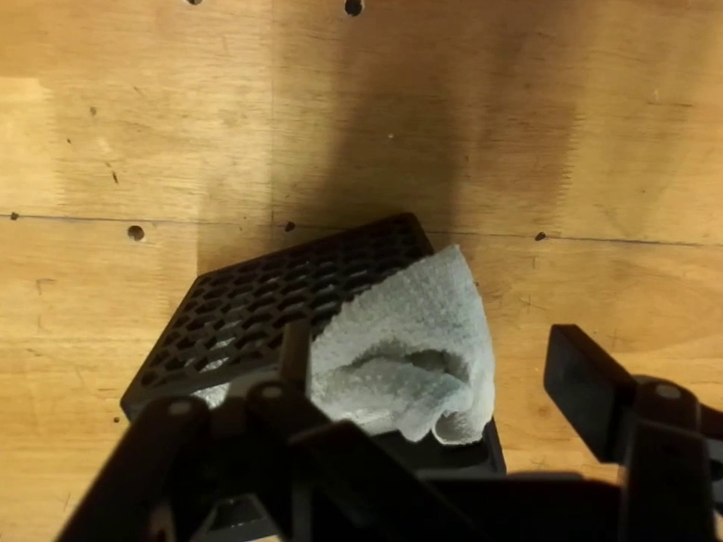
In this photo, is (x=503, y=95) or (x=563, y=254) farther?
(x=563, y=254)

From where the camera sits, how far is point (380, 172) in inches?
12.22

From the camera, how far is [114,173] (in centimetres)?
30.2

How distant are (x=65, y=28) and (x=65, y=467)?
28.4 centimetres

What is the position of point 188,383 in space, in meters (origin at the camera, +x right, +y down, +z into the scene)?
(-0.064, 0.042, 0.201)

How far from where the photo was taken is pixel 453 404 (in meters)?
0.181

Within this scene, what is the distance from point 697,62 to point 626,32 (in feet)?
0.138

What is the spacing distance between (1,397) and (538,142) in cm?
36.9

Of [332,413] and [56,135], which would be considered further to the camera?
[56,135]

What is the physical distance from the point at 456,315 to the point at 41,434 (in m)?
0.321

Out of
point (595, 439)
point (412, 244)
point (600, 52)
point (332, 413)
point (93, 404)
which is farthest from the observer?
point (93, 404)

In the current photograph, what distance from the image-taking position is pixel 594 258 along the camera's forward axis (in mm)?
337

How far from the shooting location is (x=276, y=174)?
0.307m

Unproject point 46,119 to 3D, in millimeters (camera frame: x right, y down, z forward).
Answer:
(-170, -82, 290)

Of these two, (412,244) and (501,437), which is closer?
(412,244)

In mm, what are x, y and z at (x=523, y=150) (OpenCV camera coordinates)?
(89, -67, 311)

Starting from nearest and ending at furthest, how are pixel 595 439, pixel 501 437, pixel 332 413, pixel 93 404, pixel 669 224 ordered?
pixel 595 439
pixel 332 413
pixel 669 224
pixel 93 404
pixel 501 437

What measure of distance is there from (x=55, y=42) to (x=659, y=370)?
40.4 centimetres

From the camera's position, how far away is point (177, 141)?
29.8cm

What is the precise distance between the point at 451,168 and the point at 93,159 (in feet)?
0.654

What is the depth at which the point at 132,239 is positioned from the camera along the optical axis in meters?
0.317

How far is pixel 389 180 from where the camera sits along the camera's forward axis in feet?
1.025

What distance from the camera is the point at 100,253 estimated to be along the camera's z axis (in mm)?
318
